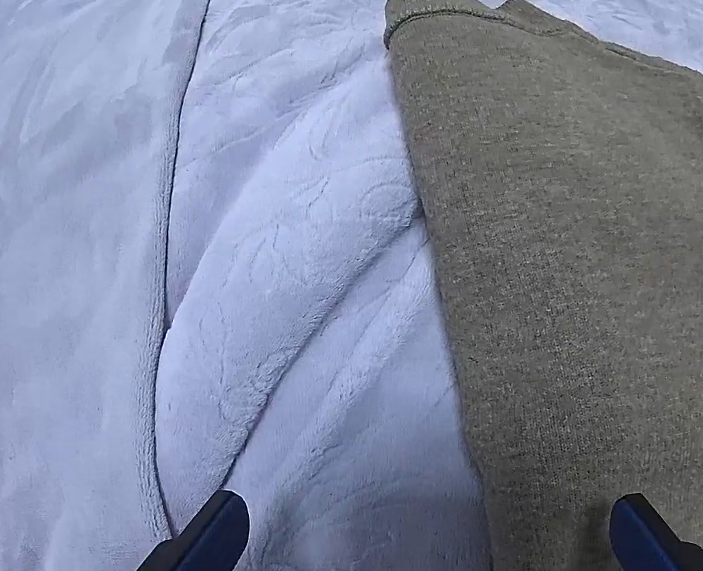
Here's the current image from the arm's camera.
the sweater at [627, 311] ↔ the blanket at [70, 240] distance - 25.9cm
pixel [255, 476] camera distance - 13.6cm
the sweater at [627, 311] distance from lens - 13.0cm
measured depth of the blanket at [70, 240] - 19.8cm
